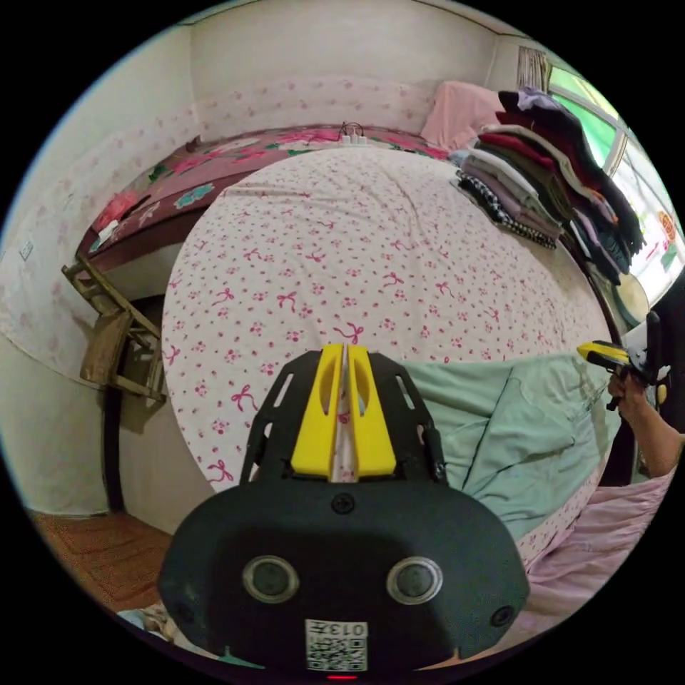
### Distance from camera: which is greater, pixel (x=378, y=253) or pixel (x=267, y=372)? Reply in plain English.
Of pixel (x=378, y=253) and pixel (x=267, y=372), the more remote from the camera is pixel (x=378, y=253).

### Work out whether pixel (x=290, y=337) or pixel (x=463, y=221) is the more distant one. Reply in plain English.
Depth comparison of pixel (x=290, y=337) and pixel (x=463, y=221): the farther is pixel (x=463, y=221).

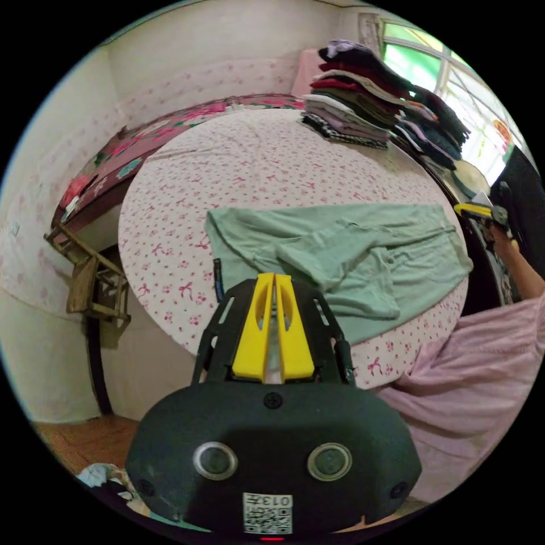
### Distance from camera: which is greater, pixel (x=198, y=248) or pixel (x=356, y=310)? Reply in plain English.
Of pixel (x=198, y=248) and pixel (x=356, y=310), the more remote from the camera is pixel (x=198, y=248).

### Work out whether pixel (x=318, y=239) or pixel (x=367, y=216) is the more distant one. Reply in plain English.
Depth comparison of pixel (x=318, y=239) and pixel (x=367, y=216): the farther is pixel (x=367, y=216).

